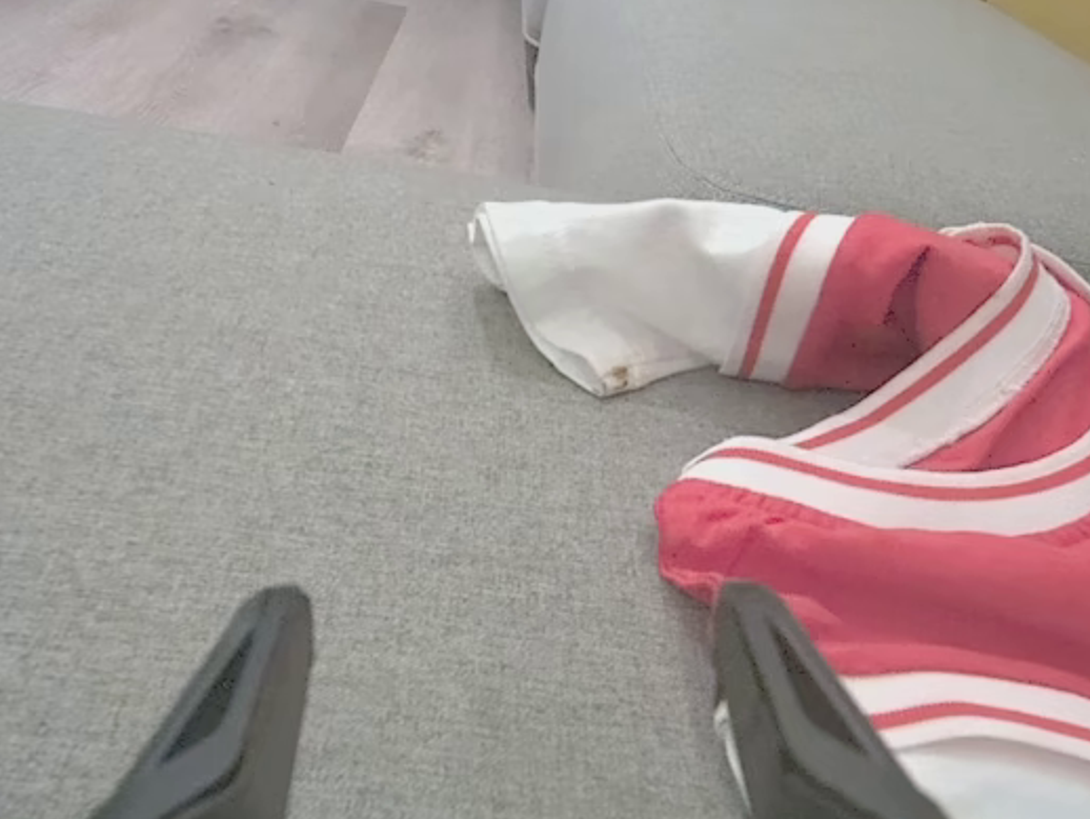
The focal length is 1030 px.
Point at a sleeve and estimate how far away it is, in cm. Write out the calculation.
Location: (670, 285)
Edges: (511, 299), (988, 293)
Span in the image = sqrt((988 - 511)^2 + (299 - 293)^2) = 477 px
Physical span: about 11.8 cm
Depth = focal length * physical span / span in the image = 1030 * 11.8 / 477 = 25.5 cm
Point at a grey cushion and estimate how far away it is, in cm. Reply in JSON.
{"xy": [783, 74], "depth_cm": 70.7}
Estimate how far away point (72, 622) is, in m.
0.184
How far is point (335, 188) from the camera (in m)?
0.368
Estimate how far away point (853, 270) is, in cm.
24.5
